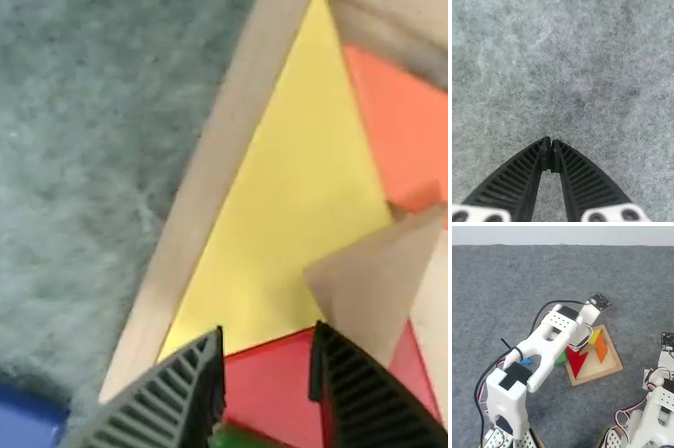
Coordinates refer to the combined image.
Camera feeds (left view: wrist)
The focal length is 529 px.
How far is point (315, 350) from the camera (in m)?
0.111
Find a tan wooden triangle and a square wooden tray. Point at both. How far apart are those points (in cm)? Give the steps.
Tan wooden triangle: pixel (378, 286), depth ~ 10.8 cm
Square wooden tray: pixel (219, 147), depth ~ 10.7 cm
Difference across the image ~ 4.3 cm
Depth difference = 10.8 - 10.7 = 0.1 cm
Distance = sqrt(difference across the image**2 + depth difference**2) = sqrt(4.3**2 + 0.1**2) = 4.3 cm
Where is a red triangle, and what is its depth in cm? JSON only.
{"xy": [273, 391], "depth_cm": 12.1}
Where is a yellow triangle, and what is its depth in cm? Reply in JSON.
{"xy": [283, 216], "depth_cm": 10.9}
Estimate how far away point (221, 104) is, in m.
0.104
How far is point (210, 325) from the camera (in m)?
0.118
